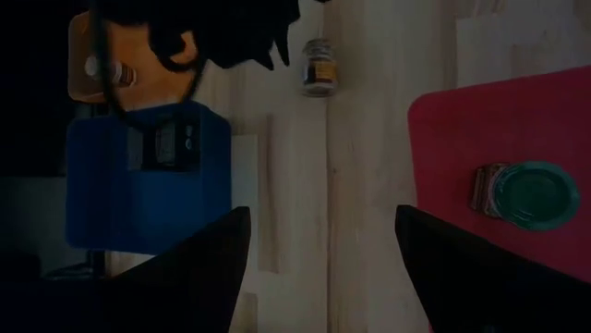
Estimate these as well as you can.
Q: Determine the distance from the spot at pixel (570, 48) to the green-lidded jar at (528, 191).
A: about 17.6 cm
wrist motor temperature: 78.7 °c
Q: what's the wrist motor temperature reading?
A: the wrist motor is at 78.7 °c.
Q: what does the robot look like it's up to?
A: it seems to be sorting or moving small items like jars between the bins and the tray.
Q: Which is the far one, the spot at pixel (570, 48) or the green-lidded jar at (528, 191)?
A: the spot at pixel (570, 48)
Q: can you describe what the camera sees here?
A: it's a dim view looking down at a pale wooden surface, with the dark gripper fingers at the lower edge. there's a red tray with a green-lidded item on the right, and blue and orange bins on the left. a small glass jar stands near the top, and some dark shape hangs over the upper left.
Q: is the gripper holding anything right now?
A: no, the gripper's fingers are open and don't seem to be holding anything.
